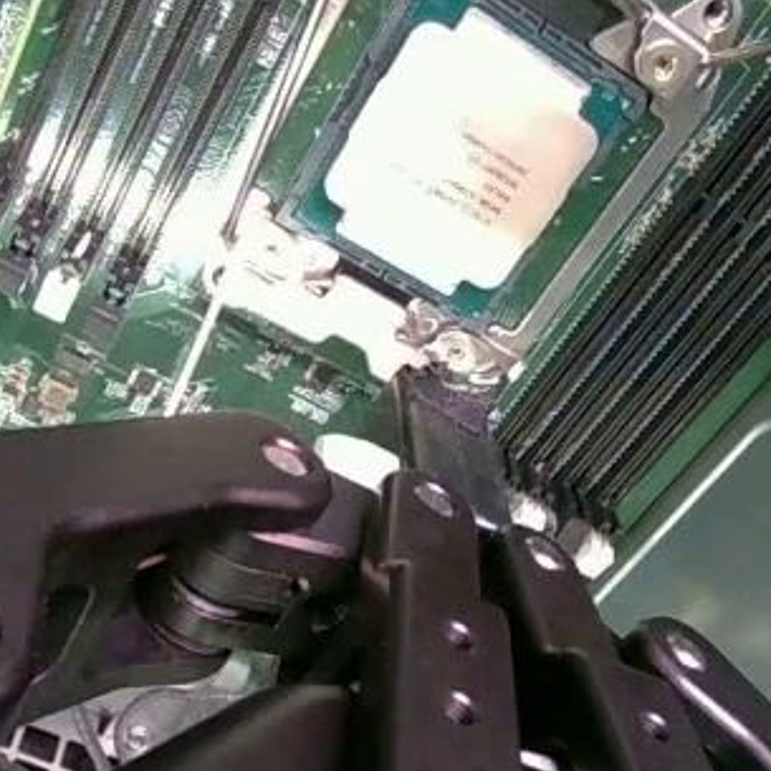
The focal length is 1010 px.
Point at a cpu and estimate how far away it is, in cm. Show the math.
Position in the image: (463, 150)
Endpoints: (391, 264), (532, 48)
Size in the image = √((532 - 391)² + (264 - 48)²) = 258 px
True size ≈ 4.8 cm
Distance from the camera = focal length · true size / size in the image = 1010 · 4.8 / 258 = 18.8 cm
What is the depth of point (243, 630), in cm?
11.5
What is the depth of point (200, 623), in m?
0.113
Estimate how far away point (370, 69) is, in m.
0.188
